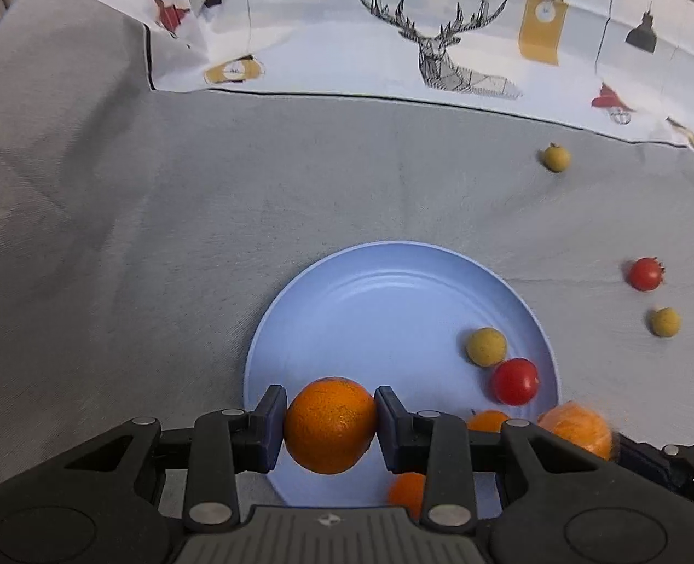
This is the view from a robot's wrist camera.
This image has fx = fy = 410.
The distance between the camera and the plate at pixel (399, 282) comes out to 0.274 metres.
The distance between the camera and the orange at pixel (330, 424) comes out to 0.125 metres.
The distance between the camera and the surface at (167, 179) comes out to 0.315 metres.
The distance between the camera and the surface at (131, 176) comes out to 0.298 metres.
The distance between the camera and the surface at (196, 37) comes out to 0.388 metres.
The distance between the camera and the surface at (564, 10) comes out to 0.389 metres.
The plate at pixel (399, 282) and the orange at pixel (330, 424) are 0.161 metres apart.
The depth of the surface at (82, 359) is 0.231 metres.
